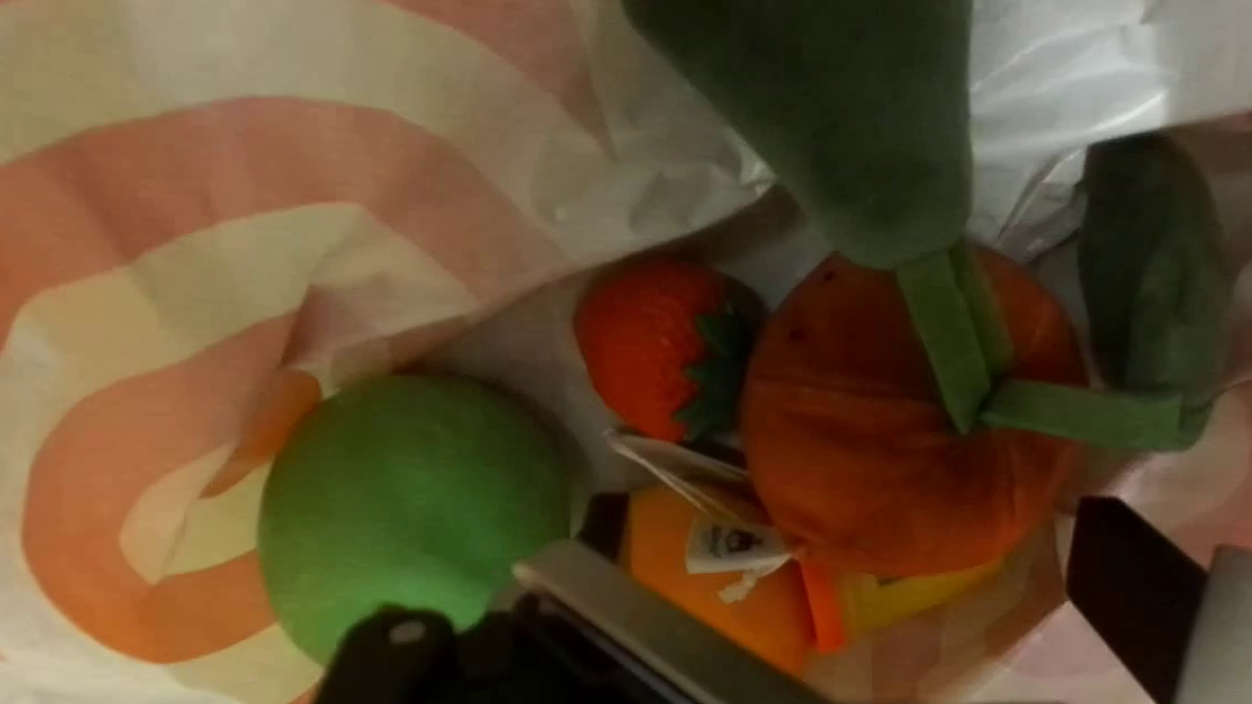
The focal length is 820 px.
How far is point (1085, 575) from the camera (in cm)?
15.6
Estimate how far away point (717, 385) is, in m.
0.206
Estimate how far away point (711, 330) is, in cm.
20.4
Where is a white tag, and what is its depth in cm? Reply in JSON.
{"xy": [720, 547], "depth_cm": 22.1}
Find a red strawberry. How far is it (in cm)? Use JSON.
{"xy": [638, 348], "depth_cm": 20.4}
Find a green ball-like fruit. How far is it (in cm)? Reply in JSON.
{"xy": [415, 505], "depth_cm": 20.4}
